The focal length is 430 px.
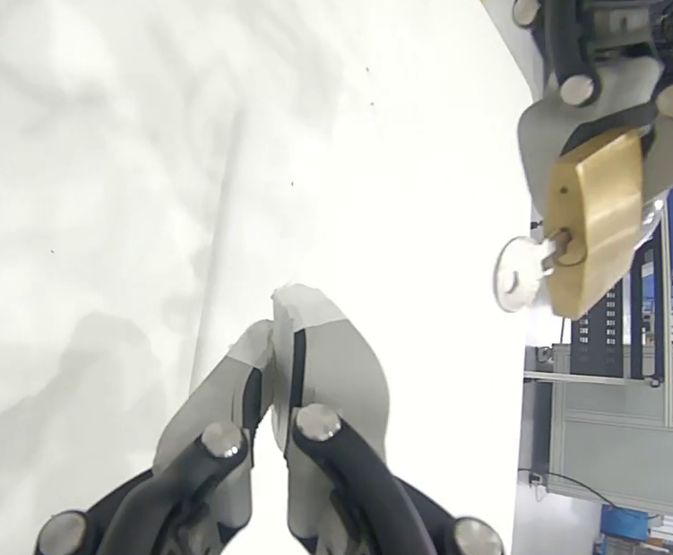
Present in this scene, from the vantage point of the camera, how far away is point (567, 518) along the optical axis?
12.672 ft

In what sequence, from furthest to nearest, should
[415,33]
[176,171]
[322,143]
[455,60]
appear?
[455,60] > [415,33] > [322,143] > [176,171]

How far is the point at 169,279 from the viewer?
0.556 ft

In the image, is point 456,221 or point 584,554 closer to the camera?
point 456,221

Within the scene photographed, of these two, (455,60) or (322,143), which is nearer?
(322,143)

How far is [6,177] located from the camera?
4.90 inches

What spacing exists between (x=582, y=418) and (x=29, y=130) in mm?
3367

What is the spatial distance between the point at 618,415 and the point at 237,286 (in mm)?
3248

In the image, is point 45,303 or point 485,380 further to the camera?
point 485,380

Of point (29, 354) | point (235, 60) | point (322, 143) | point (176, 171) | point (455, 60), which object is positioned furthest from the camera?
point (455, 60)

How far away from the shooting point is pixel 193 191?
18.2cm

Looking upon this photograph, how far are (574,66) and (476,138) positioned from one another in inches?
12.67

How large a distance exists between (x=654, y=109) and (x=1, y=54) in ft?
0.687

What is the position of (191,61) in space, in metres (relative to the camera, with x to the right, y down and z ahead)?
(-0.063, -0.096, 0.187)

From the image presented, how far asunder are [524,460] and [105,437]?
3293 millimetres

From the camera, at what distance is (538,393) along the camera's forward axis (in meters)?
3.208

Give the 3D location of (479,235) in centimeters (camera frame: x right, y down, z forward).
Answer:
(13.5, -3.8, 44.5)

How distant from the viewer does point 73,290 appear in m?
0.138

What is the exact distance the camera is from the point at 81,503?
0.130 metres

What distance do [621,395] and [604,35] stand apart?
3.240 meters

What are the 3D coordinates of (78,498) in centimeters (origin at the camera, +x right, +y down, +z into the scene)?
(-9.1, 7.9, 13.0)

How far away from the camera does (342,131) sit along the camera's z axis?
0.895 feet

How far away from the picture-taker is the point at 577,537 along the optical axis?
13.787 ft
